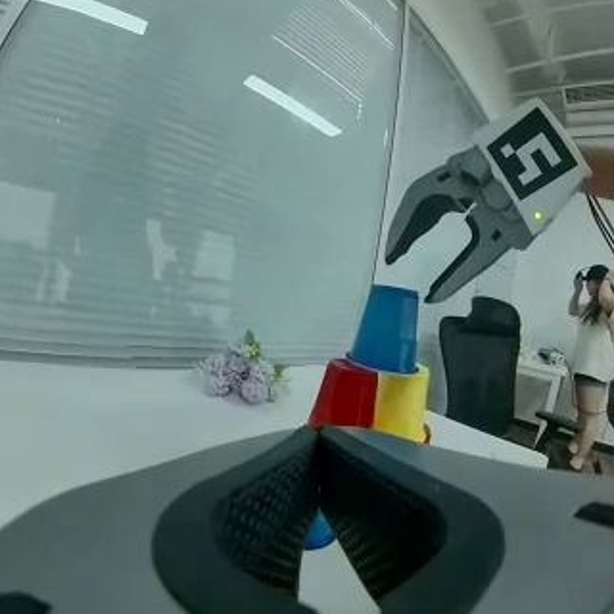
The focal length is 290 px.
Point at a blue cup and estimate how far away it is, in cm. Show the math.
Position in the image: (384, 344)
Edge pixels: (382, 368), (393, 288)
Apparent size = √((393 − 382)² + (368 − 288)²) = 81 px
Real size ≈ 7.5 cm
Depth = focal length × real size / apparent size = 290 × 7.5 / 81 = 26.9 cm
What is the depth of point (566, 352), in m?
2.063
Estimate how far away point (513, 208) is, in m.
0.210
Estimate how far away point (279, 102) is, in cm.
65.0
